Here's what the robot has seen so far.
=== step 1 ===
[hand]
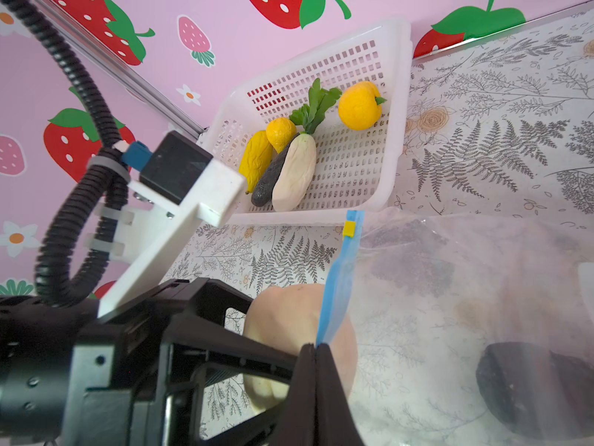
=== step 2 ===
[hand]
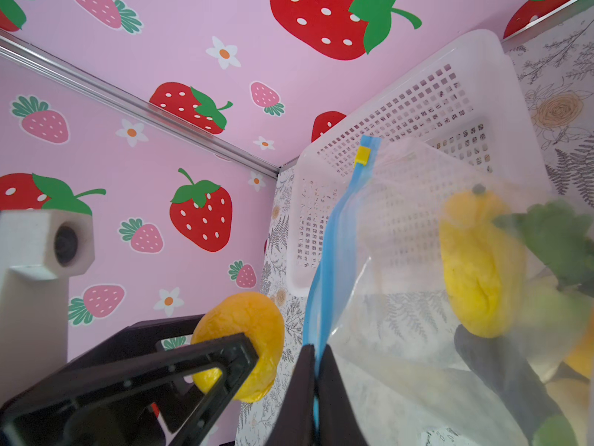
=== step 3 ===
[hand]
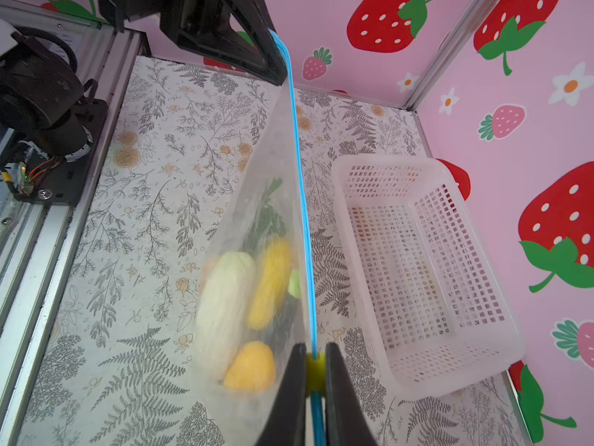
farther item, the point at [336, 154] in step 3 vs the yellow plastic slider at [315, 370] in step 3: The point at [336, 154] in step 3.
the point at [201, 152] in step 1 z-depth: 134 mm.
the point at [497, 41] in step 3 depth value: 508 mm.
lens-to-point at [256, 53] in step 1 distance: 509 mm.
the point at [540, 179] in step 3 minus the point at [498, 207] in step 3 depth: -73 mm.
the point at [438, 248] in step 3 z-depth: 493 mm.
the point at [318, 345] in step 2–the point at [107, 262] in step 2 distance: 639 mm.
